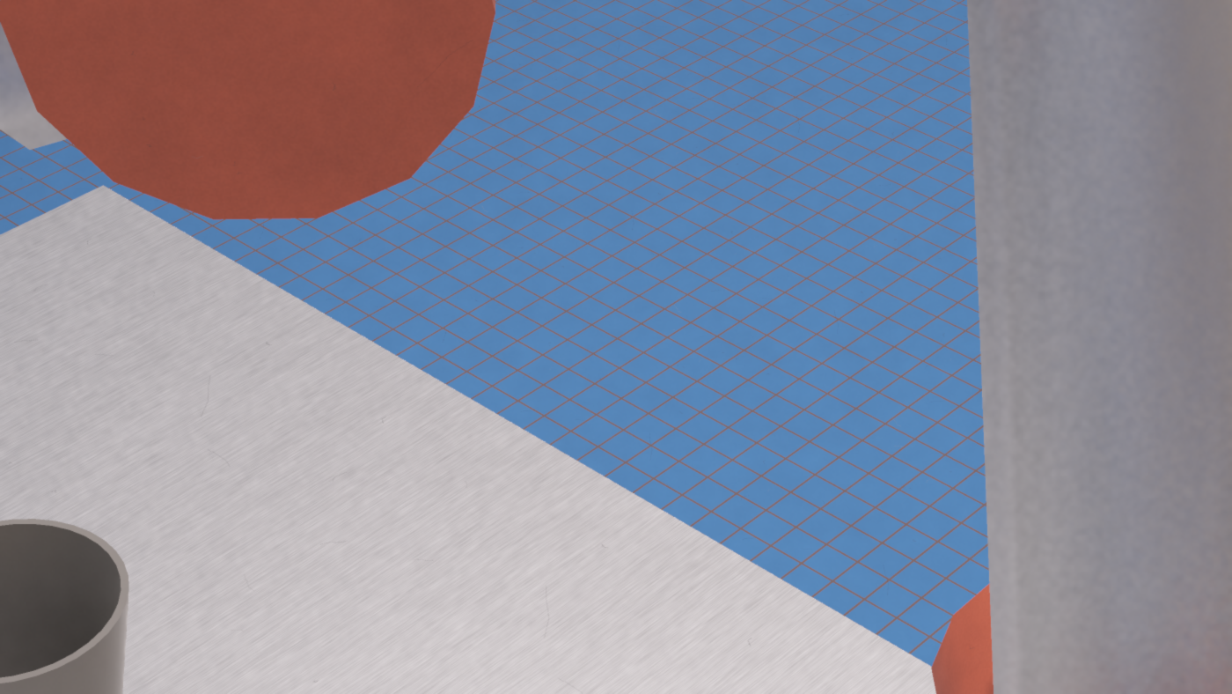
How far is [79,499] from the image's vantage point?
108.2 centimetres

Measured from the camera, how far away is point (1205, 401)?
61.2 cm

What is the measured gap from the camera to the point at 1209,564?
645 mm

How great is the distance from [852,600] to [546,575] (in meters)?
1.402

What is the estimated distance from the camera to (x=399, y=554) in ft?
3.451

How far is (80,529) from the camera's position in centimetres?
93.3

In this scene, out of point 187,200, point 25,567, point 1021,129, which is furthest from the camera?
point 25,567

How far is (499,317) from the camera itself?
110.40 inches

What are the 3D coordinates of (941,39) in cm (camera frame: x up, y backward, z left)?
(41.8, -334.1, -44.2)

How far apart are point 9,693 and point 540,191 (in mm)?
2181

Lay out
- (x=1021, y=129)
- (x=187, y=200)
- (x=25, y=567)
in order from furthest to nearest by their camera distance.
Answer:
(x=25, y=567), (x=1021, y=129), (x=187, y=200)

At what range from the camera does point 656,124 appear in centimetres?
315.6

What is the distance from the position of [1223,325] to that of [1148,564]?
75 mm

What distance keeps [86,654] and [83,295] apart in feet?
1.201

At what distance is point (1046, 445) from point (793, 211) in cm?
236.4

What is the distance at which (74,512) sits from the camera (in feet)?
3.528

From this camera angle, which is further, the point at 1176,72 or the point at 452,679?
the point at 452,679

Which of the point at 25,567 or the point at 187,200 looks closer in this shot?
the point at 187,200

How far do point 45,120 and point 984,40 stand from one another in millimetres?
219

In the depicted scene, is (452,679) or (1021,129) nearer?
(1021,129)

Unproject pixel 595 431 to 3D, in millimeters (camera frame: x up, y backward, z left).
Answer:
(-91, -2630, 22)

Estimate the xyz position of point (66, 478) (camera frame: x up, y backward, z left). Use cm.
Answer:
(-5.9, -109.4, 24.5)

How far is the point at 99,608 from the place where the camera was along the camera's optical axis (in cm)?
93.9
